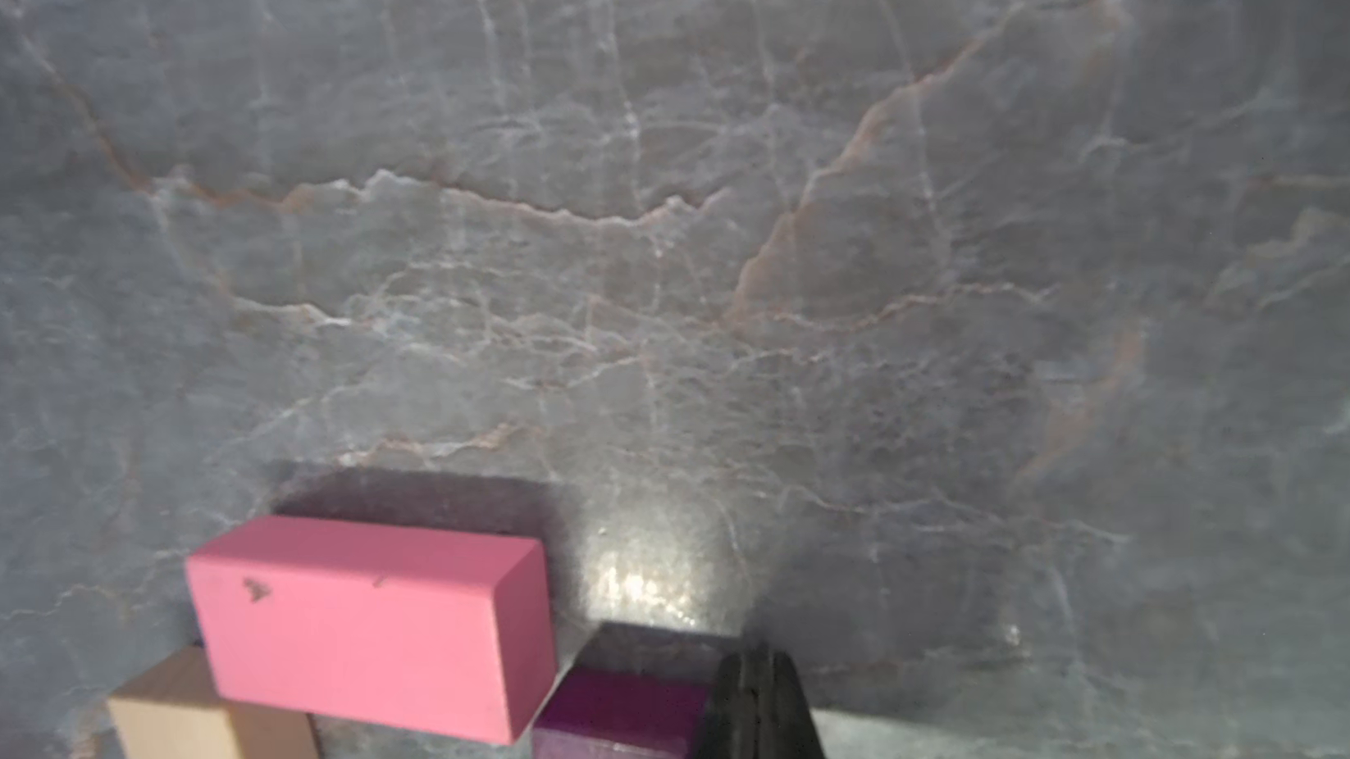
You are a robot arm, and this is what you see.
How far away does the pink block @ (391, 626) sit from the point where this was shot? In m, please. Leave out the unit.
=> 0.091
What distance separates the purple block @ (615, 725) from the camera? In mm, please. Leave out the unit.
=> 92
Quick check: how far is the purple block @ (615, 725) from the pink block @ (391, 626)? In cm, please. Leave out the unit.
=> 4.0
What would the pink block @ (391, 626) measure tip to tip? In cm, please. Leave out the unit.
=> 6.3
